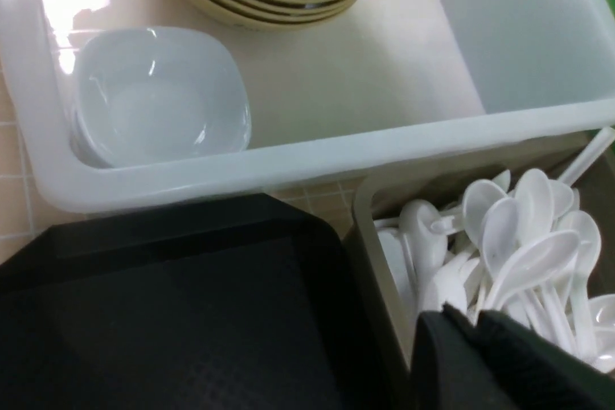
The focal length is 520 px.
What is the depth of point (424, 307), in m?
0.377
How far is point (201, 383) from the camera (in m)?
0.394
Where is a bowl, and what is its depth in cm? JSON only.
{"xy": [163, 111], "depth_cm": 39.8}
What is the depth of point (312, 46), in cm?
56.3
